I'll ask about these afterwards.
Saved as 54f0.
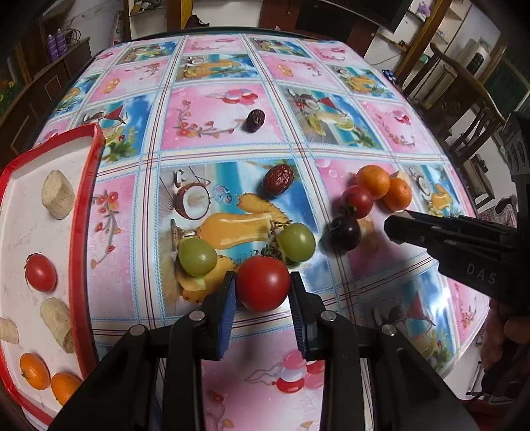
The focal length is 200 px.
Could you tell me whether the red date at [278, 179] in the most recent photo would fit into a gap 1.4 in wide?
yep
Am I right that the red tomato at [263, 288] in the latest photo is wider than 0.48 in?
yep
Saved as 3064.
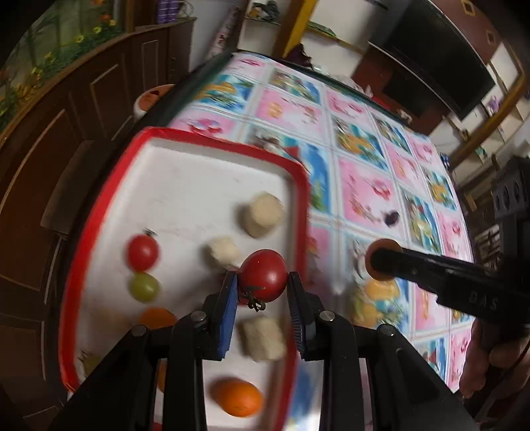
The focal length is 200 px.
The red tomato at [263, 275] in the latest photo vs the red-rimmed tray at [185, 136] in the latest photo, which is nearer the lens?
the red tomato
